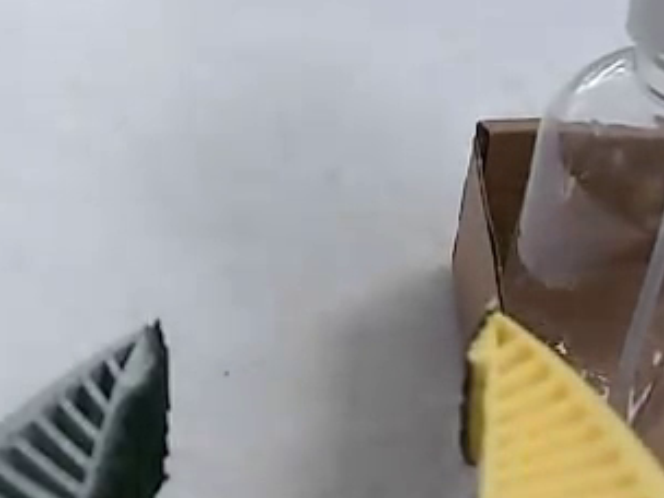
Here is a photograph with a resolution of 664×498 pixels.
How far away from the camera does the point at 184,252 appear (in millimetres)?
267

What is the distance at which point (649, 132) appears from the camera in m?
0.17

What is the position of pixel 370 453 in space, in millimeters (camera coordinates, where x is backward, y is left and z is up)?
(-235, -9, -47)

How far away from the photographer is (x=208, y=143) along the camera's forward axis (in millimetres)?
293

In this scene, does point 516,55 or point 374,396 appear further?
point 516,55

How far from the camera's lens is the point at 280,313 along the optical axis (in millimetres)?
257

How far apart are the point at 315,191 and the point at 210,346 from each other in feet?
0.20

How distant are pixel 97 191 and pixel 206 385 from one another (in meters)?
0.07

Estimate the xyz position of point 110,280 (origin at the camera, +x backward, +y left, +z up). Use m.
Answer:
(-0.260, 0.059, -0.009)

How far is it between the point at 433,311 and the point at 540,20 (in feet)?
0.41

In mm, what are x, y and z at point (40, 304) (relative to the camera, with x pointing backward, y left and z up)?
(-254, 76, -15)

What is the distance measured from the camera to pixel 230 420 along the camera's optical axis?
238mm

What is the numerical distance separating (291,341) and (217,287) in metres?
0.03

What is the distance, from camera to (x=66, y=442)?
0.10m

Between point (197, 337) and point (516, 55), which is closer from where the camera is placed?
point (197, 337)

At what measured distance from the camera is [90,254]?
265 mm

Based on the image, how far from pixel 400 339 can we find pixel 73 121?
4.79 inches

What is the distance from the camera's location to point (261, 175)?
286 mm

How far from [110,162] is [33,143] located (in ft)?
0.08

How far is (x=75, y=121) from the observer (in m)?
0.29
